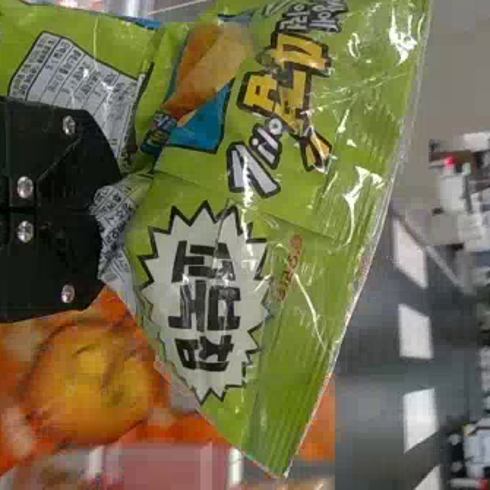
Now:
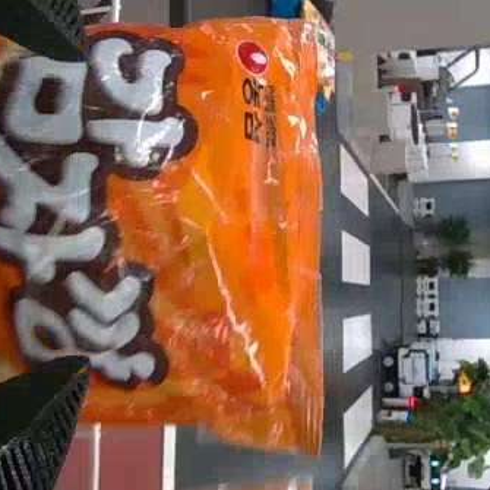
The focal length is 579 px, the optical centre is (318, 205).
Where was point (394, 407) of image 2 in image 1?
[463, 489]
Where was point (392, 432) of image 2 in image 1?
out of view
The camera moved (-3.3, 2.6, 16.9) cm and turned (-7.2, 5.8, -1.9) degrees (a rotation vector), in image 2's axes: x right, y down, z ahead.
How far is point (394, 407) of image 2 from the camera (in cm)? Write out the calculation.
Same point in image 1: (463, 489)
Lens distortion: small
Corrected for the turn = (463, 489) rotated by (7.2, -5.8, 1.9) degrees = (389, 403)
Shift in x = 389 - 394 = -5 px, too small to triangulate
Depth ≈ 753.8 cm
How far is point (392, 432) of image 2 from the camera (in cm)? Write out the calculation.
Same point in image 1: out of view, so can't triangulate
Depth ≈ 699.4 cm
